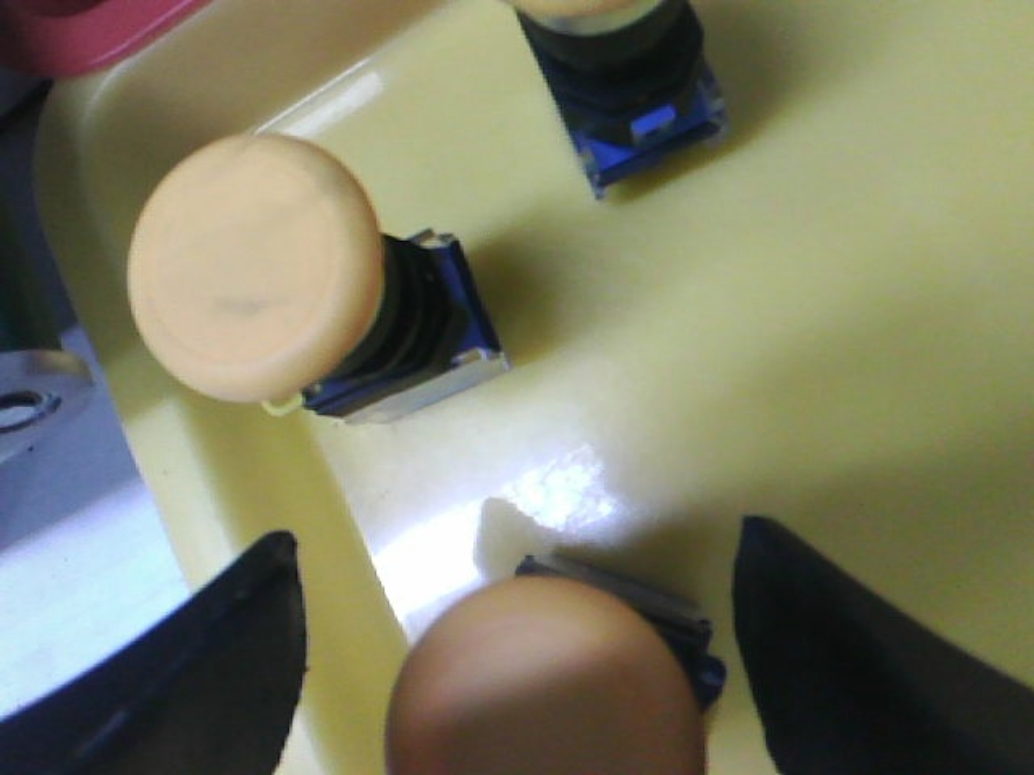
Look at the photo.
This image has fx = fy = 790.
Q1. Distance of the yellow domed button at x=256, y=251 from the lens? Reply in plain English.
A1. Depth: 110 mm.

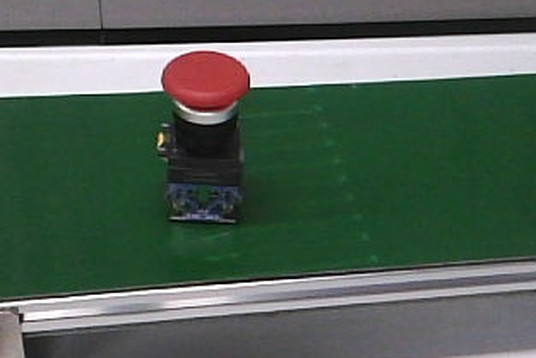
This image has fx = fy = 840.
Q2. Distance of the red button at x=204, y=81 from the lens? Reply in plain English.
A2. Depth: 355 mm.

